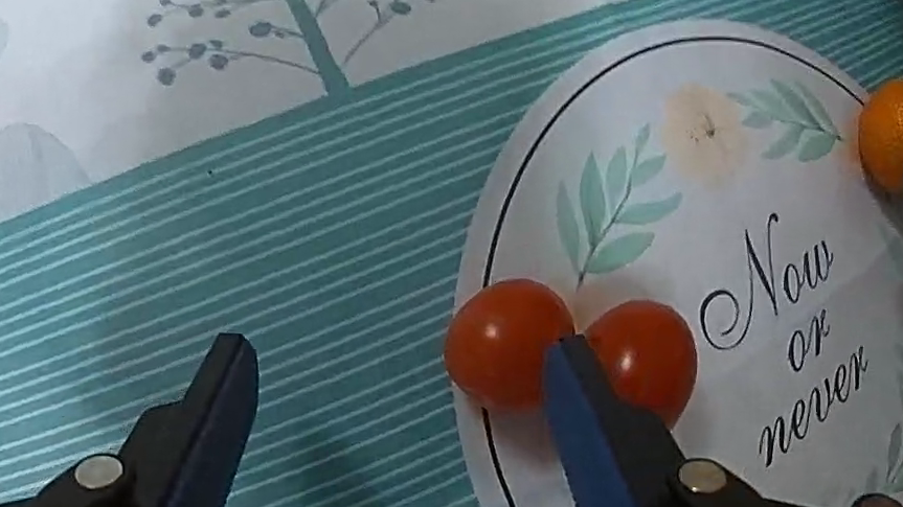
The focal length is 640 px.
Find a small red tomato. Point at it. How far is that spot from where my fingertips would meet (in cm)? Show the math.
Where the fingertips would meet: at (391, 355), depth: about 13.1 cm
Small red tomato: at (502, 330), depth: about 12.4 cm
Forward = object depth - fingertip depth = 12.4 - 13.1 = -0.7 cm
Right of the fingertips: about 2.2 cm
Down from the fingertips: about -0.6 cm
Straight-line distance = sqrt(forward^2 + right^2 + down^2) = sqrt((-0.7)^2 + 2.2^2 + (-0.6)^2) = 2.4 cm
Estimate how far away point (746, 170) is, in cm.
16.9
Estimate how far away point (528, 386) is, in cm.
12.3
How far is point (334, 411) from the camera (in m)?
0.139
